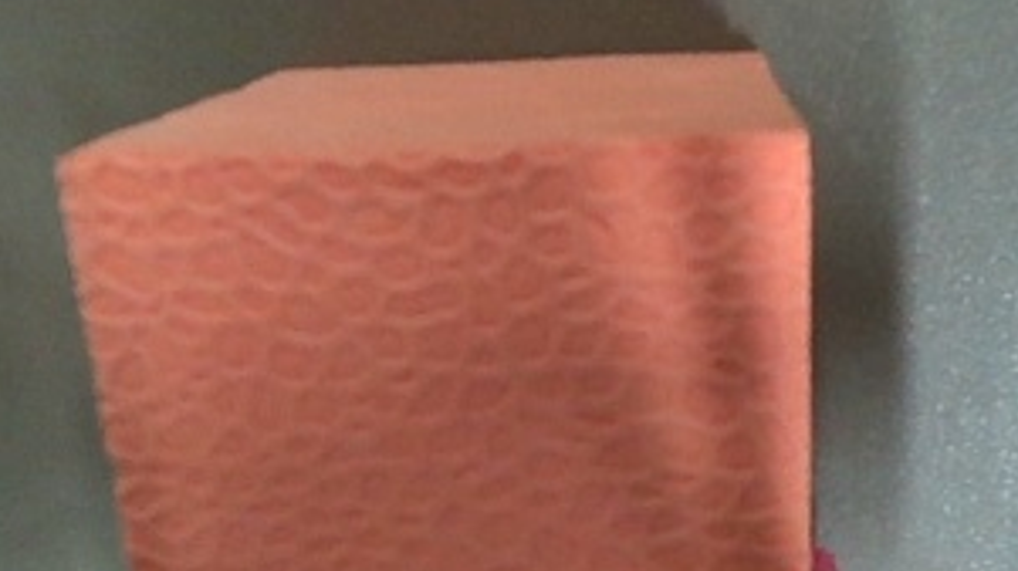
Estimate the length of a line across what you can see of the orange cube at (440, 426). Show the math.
True size ≈ 5.8 cm
Opposite edges: (106, 435), (809, 417)
Apparent size = √((809 - 106)² + (435 - 417)²) = 703 px
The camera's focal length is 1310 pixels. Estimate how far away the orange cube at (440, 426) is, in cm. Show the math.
Depth = focal length · true size / apparent size = 1310 · 5.8 / 703 = 10.8 cm
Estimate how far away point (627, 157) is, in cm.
10.0
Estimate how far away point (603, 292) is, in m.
0.104
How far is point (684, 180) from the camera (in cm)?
10.1
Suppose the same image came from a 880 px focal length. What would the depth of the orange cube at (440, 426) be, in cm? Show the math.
Depth = focal length · true size / apparent size = 880 · 5.8 / 703 = 7.3 cm
